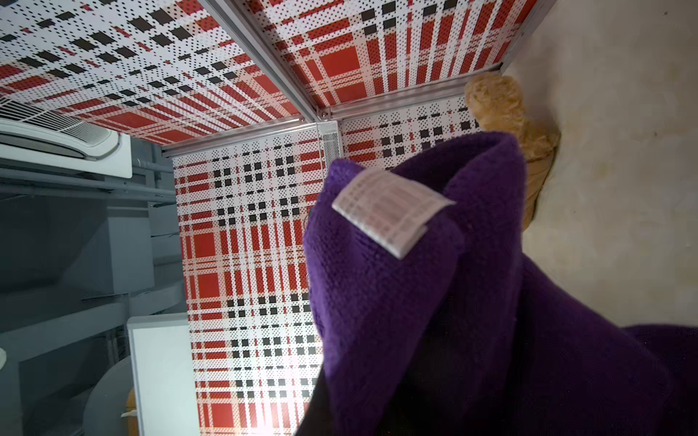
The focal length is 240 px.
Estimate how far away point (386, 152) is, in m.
0.658
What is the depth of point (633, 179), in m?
0.274
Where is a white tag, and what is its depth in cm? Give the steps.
Pixel: (389, 205)
Opposite edges: (356, 176), (426, 230)
Size in pixels = √((426 - 356)² + (230 - 176)²) = 88 px
True size ≈ 2.7 cm
Distance from the camera = focal length · true size / size in pixels = 240 · 2.7 / 88 = 7.4 cm
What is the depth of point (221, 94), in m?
0.529
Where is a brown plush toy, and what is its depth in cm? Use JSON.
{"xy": [493, 91], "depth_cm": 35.5}
